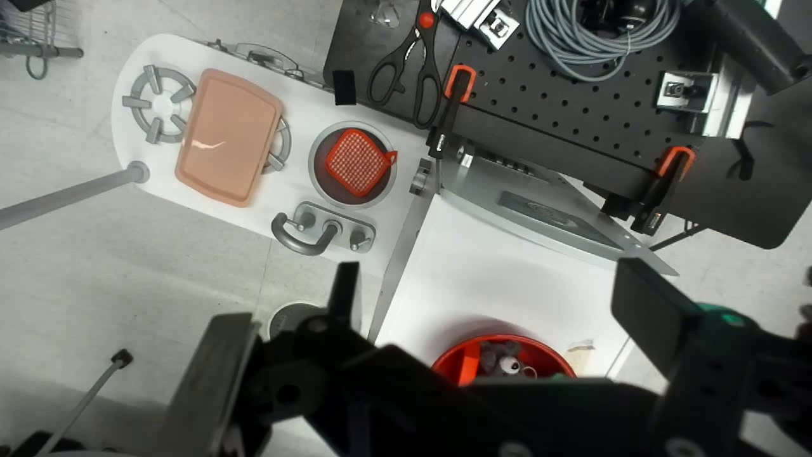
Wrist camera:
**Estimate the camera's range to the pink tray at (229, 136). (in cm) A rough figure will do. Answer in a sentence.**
The camera sees the pink tray at (229, 136) at a depth of 84cm.

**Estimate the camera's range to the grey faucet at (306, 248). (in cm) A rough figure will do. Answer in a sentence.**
The camera sees the grey faucet at (306, 248) at a depth of 76cm.

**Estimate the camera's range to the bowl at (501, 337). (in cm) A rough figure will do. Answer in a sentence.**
The camera sees the bowl at (501, 337) at a depth of 45cm.

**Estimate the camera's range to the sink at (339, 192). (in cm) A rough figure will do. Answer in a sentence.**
The camera sees the sink at (339, 192) at a depth of 89cm.

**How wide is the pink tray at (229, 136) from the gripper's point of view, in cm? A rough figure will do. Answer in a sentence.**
The pink tray at (229, 136) is approximately 15cm in width.

